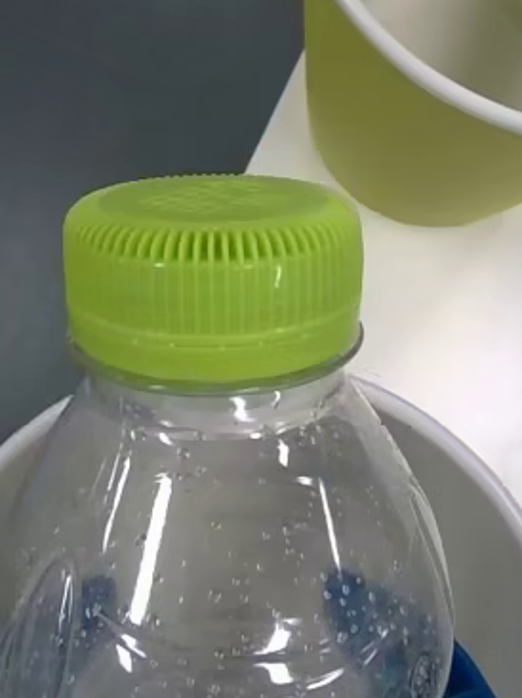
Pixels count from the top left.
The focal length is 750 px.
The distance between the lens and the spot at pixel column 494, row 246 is 0.464 metres.
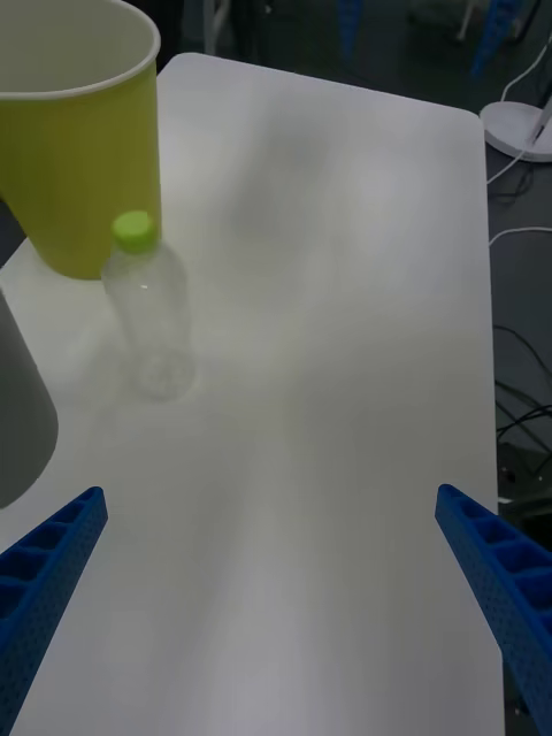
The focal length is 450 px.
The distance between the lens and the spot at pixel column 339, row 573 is 0.391 metres.
